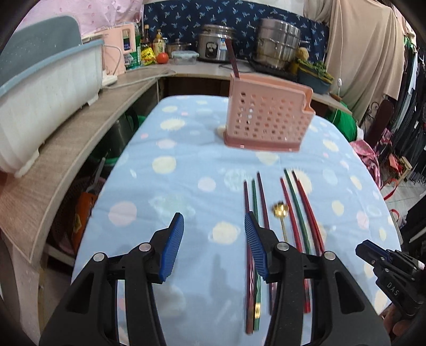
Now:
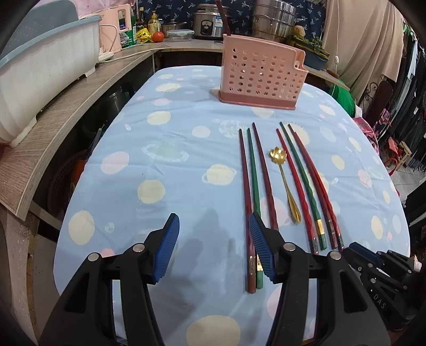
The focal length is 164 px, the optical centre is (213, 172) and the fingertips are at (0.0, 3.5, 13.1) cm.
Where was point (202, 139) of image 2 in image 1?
[208, 194]
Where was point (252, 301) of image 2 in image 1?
[249, 342]
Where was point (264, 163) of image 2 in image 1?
[266, 218]
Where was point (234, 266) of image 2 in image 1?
[235, 314]
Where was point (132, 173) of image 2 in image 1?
[140, 228]
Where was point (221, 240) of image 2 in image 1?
[224, 294]
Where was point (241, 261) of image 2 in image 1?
[241, 310]
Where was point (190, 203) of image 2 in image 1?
[197, 260]
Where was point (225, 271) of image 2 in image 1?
[227, 318]
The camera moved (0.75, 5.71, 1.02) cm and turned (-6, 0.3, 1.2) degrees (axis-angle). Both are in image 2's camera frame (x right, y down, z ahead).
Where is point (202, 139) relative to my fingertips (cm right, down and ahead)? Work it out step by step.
Same point in image 1: (208, 194)
Lens distortion: small
Without the rotation = (208, 194) rotated by (6, -0.3, -1.2) degrees = (207, 177)
Parallax in y = 177 − 139 = 38 px
Pixels from centre = 177 − 172 = 5 px
Depth = (focal length × move down − pixels from centre × move ahead) / parallax = (164 × 5.71 − 5 × 1.02) / 38 = (936.44 − 5.1) / 38 = 931.34 / 38 = 24.5 cm
Right of the camera = (x − centre x) × depth / focal length = (202 − 213) × 24.5 / 164 = -1.6 cm
Down from the camera = (y − centre y) × depth / focal length = (139 − 172) × 24.5 / 164 = -4.9 cm
Offset = (right, down, depth) − fingertips = (-1.6, -4.9, 24.5) − (0.0, 3.5, 13.1) = (-1.6, -8.4, 11.4) cm
Between the fingers? no
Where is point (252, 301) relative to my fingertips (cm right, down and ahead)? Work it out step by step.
Same point in image 1: (249, 342)
Lens distortion: too large to triangulate
Depth ≈ 12.1 cm
Right of the camera ≈ 3.8 cm
Down from the camera ≈ 12.7 cm
Offset = (right, down, depth) − fingertips = (3.8, 12.7, 12.1) − (0.0, 3.5, 13.1) = (3.8, 9.2, -1.0) cm
Between the fingers? no
